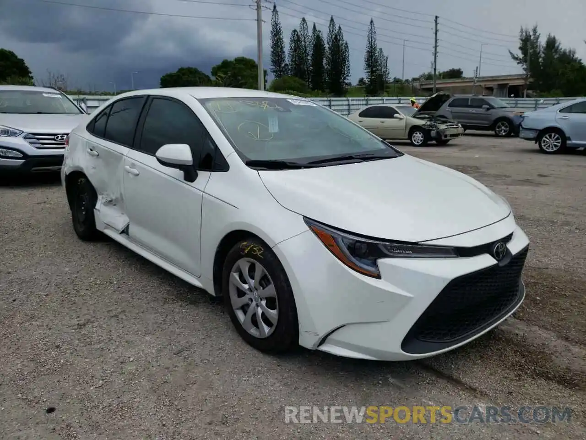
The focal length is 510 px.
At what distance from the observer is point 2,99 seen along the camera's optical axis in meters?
8.81

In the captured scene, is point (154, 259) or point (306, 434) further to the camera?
point (154, 259)

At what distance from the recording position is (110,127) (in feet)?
15.0

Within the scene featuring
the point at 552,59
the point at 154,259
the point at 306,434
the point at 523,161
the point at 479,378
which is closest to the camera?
the point at 306,434

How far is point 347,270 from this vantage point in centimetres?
250

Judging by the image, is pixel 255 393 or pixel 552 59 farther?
pixel 552 59

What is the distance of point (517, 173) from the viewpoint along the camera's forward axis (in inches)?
397

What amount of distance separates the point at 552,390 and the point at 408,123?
47.3ft

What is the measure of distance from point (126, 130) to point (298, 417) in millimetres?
2893

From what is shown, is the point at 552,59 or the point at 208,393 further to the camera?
the point at 552,59

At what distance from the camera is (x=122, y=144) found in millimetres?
4273

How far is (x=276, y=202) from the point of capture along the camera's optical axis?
2834 mm

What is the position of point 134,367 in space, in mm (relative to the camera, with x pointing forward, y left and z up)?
(2918, 910, -850)

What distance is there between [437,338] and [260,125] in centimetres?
191

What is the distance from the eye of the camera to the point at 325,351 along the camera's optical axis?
2.68 metres

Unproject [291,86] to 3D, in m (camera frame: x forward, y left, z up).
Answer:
(72.44, 0.23, 19.00)

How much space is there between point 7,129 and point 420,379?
7.52 meters

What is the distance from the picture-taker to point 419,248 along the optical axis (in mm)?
2535

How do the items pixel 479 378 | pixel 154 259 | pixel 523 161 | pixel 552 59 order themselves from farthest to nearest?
pixel 552 59 → pixel 523 161 → pixel 154 259 → pixel 479 378

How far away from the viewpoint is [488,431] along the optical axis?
2.40m

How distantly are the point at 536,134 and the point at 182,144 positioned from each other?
12.6m

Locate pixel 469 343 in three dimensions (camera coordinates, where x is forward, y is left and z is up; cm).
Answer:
(317, -111, -77)

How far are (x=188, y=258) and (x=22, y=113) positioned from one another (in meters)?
6.73
